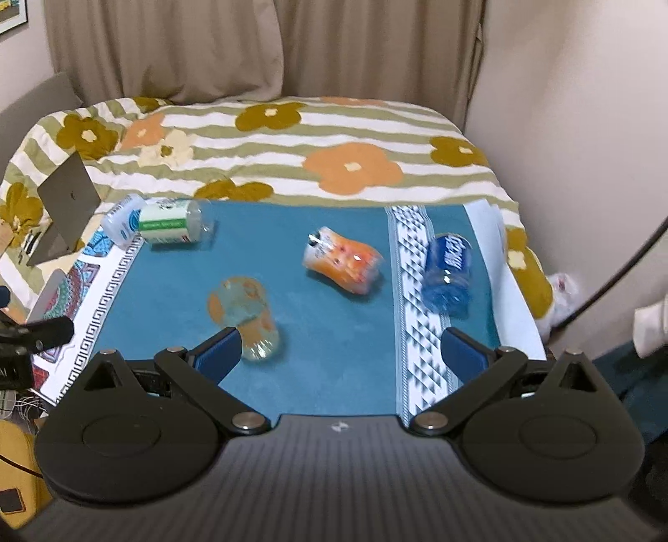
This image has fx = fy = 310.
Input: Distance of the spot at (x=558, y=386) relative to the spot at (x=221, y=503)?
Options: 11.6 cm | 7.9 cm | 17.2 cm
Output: 7.9 cm
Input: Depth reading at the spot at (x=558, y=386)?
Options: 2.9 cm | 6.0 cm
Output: 6.0 cm
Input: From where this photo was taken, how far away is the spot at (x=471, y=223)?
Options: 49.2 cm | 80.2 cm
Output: 49.2 cm
